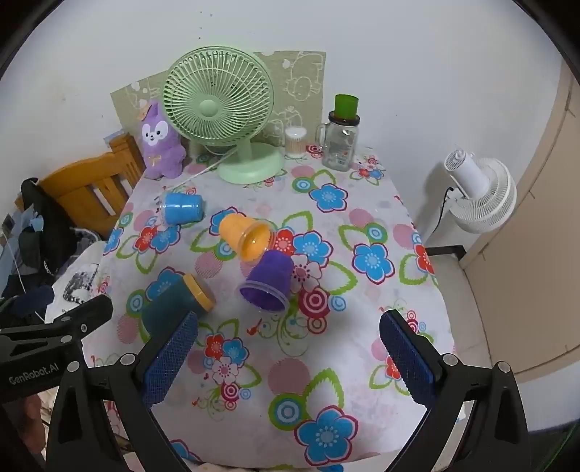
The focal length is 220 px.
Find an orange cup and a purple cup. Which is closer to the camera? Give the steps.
Orange cup: at (244, 230), depth ≈ 33.7 cm
Purple cup: at (266, 285), depth ≈ 28.2 cm
Compare the depths: 28.2 < 33.7
Closer: purple cup
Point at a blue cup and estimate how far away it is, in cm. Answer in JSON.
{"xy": [180, 208], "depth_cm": 40.2}
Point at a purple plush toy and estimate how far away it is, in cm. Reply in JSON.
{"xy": [164, 153], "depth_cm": 48.0}
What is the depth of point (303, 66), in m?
0.419
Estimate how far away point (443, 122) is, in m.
0.517
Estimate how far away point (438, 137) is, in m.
0.566
